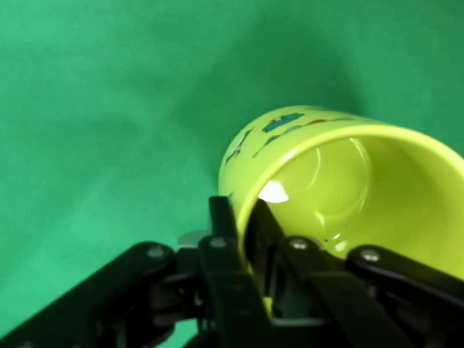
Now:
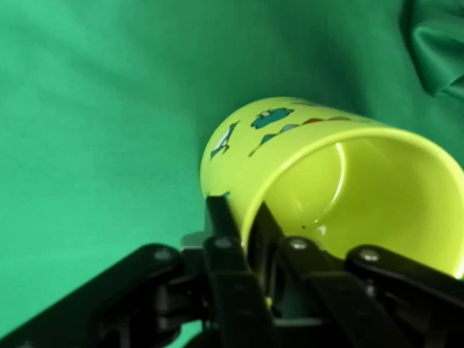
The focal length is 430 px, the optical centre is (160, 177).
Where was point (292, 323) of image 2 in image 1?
on the gripper
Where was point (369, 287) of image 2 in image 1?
on the gripper
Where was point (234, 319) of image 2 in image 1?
on the gripper
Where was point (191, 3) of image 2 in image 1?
[313, 24]
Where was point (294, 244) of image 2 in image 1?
on the gripper
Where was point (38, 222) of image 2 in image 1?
hidden
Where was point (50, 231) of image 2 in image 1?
hidden
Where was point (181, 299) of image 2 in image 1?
on the gripper
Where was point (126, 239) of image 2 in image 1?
hidden
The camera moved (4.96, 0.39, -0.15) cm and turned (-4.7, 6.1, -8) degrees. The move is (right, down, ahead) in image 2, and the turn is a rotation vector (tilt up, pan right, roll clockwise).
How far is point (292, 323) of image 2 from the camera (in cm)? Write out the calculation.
In image 1: it moves with the camera, so can't triangulate
Estimated depth ≈ 9.7 cm
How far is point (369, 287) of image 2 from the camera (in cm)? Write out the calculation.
In image 1: it moves with the camera, so can't triangulate
Estimated depth ≈ 11.5 cm
